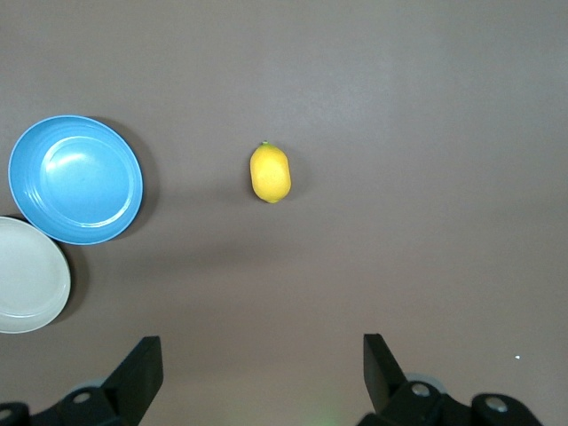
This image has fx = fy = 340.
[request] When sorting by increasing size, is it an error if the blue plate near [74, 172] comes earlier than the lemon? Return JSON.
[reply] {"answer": "yes"}
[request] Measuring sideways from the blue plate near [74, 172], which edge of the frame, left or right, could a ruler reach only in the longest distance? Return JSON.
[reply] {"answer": "right"}
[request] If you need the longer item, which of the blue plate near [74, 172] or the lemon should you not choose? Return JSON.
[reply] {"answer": "the lemon"}
